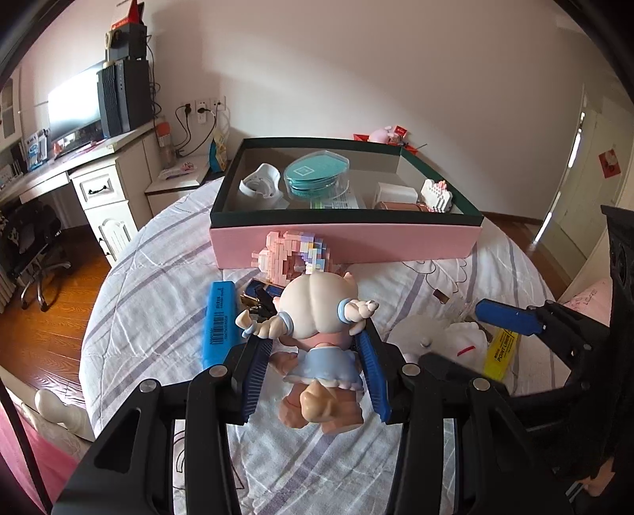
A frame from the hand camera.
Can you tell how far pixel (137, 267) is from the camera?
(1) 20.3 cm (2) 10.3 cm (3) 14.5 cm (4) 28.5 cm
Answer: 1
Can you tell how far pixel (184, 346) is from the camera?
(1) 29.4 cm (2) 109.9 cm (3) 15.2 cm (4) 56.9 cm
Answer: 3
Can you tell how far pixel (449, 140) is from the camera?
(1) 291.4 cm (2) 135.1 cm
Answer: 2
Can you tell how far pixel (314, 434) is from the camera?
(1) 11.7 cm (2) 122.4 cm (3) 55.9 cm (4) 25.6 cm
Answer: 1
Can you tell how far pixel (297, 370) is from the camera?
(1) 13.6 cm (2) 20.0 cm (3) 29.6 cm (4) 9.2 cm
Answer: 4
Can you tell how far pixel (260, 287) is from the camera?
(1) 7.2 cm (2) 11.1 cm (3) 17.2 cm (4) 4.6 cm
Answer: 3
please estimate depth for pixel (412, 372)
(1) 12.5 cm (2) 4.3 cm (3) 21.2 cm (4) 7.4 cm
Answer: 4
